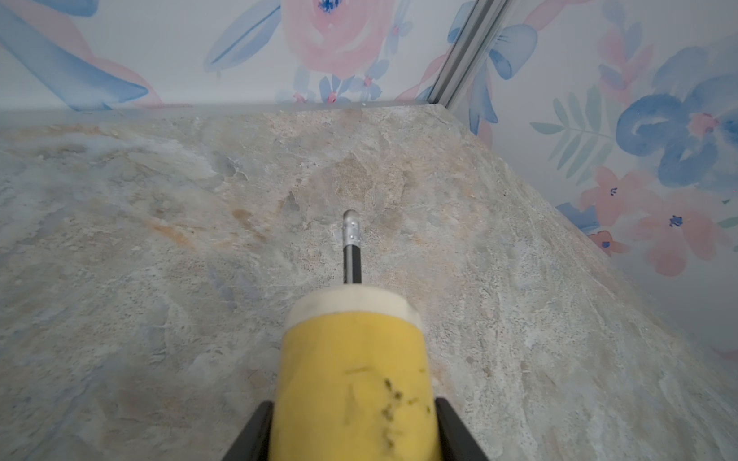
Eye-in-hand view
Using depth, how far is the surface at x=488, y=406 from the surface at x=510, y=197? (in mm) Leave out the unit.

251

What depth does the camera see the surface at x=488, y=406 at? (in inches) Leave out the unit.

7.3

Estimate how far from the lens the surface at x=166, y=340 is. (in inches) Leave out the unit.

5.4

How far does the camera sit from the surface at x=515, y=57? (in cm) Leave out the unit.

44.4

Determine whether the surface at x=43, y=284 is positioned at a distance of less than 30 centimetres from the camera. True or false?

true

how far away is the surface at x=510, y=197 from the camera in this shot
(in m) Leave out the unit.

0.372

